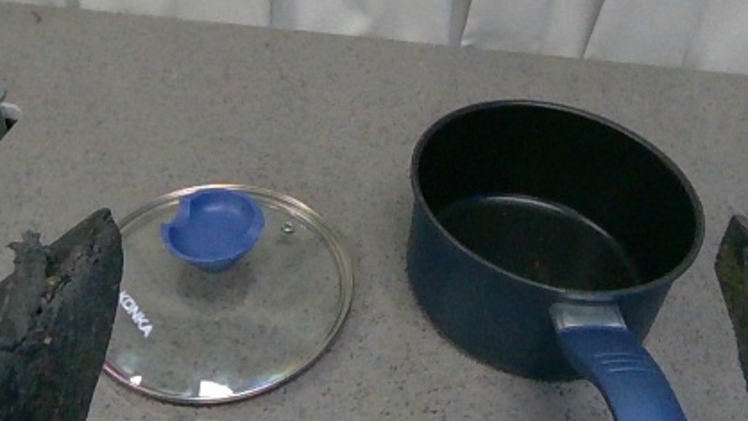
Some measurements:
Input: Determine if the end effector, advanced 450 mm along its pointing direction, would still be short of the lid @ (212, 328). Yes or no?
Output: no
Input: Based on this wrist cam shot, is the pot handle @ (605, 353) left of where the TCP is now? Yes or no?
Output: no
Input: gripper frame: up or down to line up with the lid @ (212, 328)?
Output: down
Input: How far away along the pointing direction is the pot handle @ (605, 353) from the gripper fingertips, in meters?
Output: 0.139 m
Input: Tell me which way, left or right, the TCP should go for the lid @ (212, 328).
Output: left
